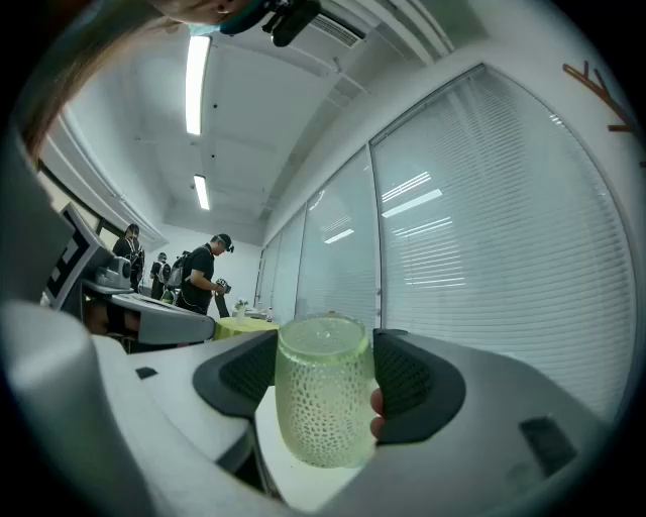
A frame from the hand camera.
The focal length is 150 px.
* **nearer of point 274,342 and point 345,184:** point 274,342
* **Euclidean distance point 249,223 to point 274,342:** 4.92 m
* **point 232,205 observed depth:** 3.80 m
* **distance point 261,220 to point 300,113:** 3.48 m
